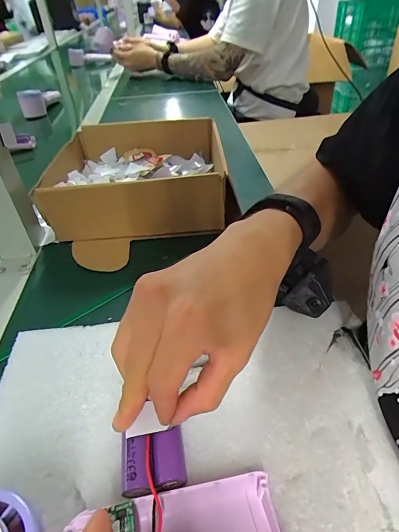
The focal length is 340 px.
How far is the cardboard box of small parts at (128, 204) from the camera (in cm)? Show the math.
Endpoints: (31, 195), (225, 195)
Physical size ≈ 26.7 cm
Apparent size = 225 - 31 = 194 px
Distance = focal length × physical size / apparent size = 340 × 26.7 / 194 = 46.8 cm
